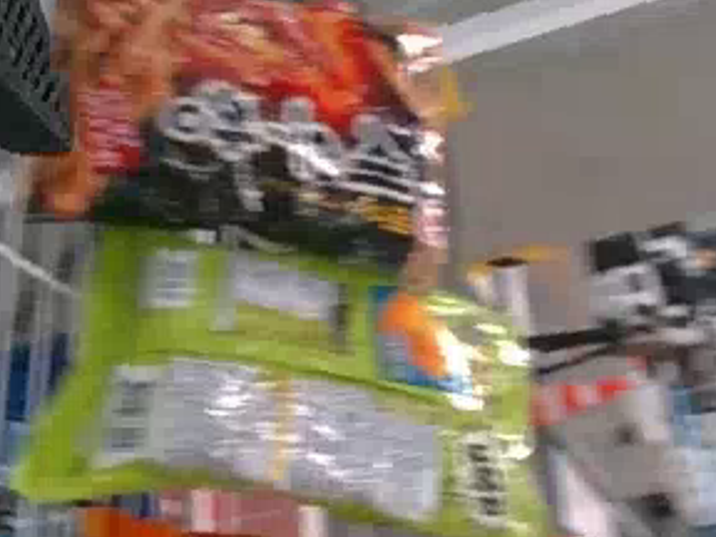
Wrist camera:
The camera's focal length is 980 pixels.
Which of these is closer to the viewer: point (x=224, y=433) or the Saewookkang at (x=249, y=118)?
point (x=224, y=433)

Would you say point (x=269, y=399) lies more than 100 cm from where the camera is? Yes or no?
no

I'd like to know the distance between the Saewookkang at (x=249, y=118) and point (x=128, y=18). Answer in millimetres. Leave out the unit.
82

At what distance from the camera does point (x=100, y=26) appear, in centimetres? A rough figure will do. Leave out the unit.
52

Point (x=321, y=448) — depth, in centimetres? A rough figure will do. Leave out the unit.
43

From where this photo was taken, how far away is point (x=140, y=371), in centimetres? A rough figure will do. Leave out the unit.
44

